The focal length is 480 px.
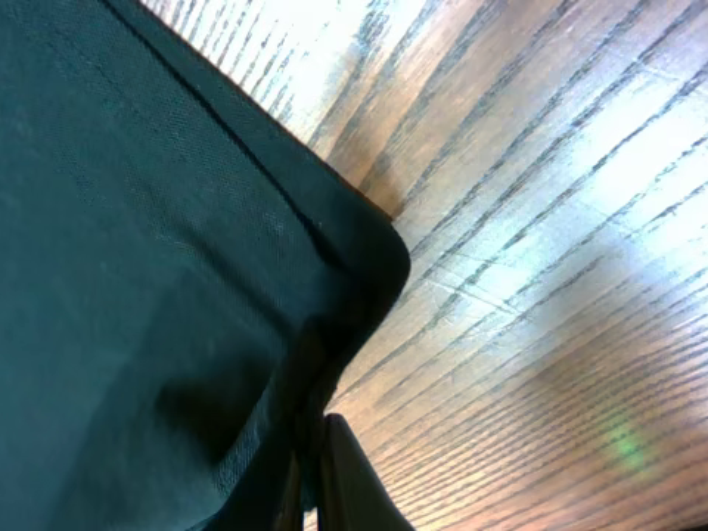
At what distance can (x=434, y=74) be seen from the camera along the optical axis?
10.9 cm

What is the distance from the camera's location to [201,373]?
6.86 inches

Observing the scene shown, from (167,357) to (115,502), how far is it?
125 millimetres

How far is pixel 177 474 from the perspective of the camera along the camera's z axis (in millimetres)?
211

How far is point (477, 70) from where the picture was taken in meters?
0.107

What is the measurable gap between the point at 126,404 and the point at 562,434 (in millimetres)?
170

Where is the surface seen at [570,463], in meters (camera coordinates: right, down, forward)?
(0.076, 0.070, 0.177)

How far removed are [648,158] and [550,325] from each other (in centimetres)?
5.2

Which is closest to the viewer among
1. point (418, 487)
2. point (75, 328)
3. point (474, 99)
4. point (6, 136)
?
point (474, 99)

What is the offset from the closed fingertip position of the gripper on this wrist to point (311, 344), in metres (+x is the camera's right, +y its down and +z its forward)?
(-0.004, -0.009, 0.059)

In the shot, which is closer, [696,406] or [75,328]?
[696,406]

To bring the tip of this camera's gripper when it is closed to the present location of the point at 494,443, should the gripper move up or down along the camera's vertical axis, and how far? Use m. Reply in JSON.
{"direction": "down", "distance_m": 0.029}

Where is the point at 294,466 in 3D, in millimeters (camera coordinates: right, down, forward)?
(-9, 29, 69)

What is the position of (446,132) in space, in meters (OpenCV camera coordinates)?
(0.022, -0.032, 0.116)

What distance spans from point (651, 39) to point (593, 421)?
115 mm

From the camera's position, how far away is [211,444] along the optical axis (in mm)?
194

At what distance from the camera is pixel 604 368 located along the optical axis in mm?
149

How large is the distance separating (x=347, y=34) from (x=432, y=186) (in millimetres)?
42

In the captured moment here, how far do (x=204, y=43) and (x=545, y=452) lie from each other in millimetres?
169

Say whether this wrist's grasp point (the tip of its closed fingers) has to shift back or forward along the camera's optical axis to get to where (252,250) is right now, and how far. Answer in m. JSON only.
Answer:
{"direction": "forward", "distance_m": 0.046}

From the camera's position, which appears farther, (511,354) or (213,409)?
(213,409)

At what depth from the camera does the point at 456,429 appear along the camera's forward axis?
0.575ft

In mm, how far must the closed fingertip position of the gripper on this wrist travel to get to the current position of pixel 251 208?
67

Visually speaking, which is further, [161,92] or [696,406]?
[696,406]

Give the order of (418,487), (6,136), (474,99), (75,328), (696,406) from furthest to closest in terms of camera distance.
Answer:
(418,487)
(75,328)
(696,406)
(6,136)
(474,99)

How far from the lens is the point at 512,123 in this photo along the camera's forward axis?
113mm

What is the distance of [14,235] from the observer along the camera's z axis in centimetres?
15.4
